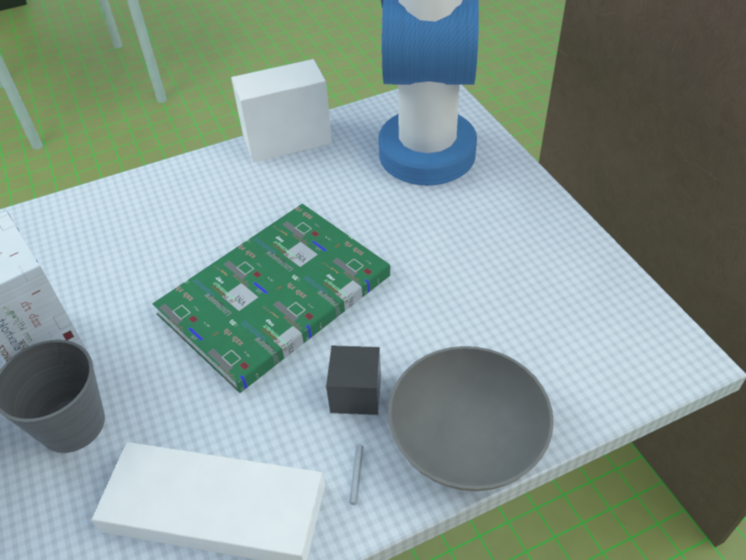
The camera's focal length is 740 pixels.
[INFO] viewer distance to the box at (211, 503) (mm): 642
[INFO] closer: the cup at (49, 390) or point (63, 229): cup at (49, 390)
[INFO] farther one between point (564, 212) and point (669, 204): point (669, 204)
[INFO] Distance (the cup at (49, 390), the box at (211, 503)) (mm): 217
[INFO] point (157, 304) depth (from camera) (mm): 807
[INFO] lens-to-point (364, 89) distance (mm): 2223
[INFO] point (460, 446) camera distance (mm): 695
